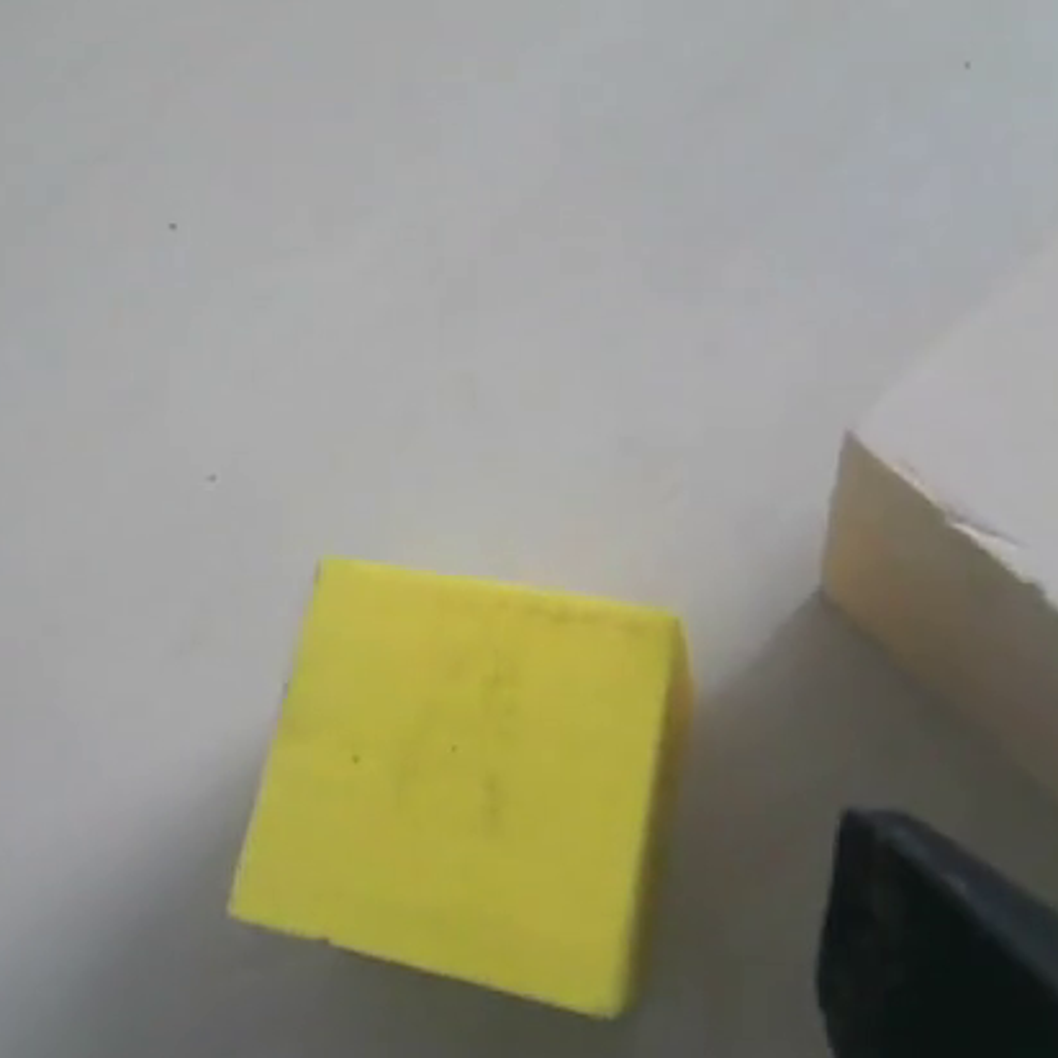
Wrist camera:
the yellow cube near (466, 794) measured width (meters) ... 0.06
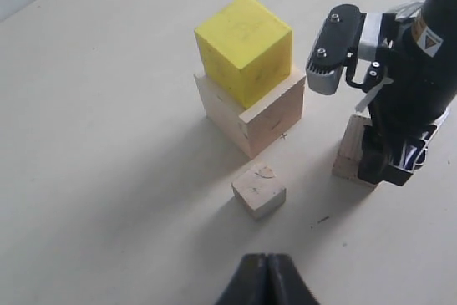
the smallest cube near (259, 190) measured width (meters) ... 0.04
